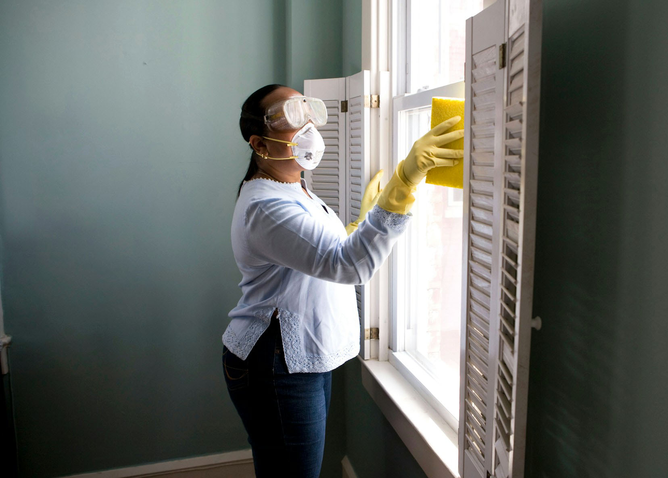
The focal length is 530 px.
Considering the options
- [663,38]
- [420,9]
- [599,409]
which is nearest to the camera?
[663,38]

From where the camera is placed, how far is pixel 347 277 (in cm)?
115

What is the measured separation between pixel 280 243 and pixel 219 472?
1.65 m

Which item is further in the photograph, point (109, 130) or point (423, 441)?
point (109, 130)

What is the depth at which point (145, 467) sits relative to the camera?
2301 millimetres

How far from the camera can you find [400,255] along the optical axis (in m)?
1.70

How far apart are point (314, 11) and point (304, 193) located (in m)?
1.04

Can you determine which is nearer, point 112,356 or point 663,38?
point 663,38

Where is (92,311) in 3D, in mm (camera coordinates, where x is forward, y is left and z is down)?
(2172, 995, 299)

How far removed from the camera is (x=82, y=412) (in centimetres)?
222

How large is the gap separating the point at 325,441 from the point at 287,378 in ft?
3.71

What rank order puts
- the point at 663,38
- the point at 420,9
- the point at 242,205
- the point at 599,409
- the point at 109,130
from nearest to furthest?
the point at 663,38 → the point at 599,409 → the point at 242,205 → the point at 420,9 → the point at 109,130

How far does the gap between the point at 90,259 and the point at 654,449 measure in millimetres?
2035

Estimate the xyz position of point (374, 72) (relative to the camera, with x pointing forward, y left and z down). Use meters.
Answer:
(1.70, -0.13, -0.54)

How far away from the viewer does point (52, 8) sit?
1.97m

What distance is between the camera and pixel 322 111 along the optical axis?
141 cm

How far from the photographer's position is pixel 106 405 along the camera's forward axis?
2.24m

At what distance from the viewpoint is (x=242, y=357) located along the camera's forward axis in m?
1.33

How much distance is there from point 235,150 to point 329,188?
516 millimetres

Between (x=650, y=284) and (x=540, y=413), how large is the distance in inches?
13.4

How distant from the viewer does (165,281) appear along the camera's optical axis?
2.22 meters

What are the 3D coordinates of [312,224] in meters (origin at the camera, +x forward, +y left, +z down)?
(1.16, 0.05, -0.03)

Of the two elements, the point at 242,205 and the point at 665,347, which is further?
the point at 242,205
